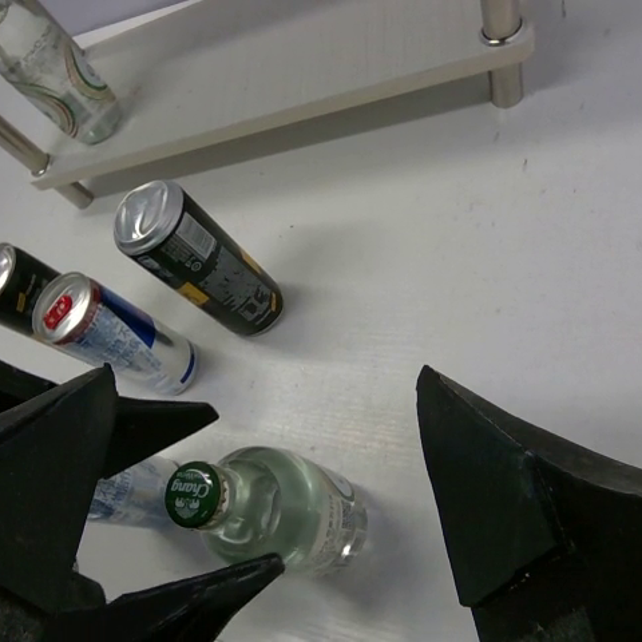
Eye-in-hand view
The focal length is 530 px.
Operator: Is the shelf leg at (x=510, y=79) positioned less than 20 centimeters from the arm's fingertips?
a. Yes
b. No
Robot: b.
Operator: How far should you strafe to line up with the dark-sided can at (x=6, y=281)?
a. right: 19 centimeters
b. left: 19 centimeters
Robot: b.
Operator: For this image, determine the depth of the dark-sided can at (x=6, y=281).
a. 37 centimeters
b. 20 centimeters
Robot: a.
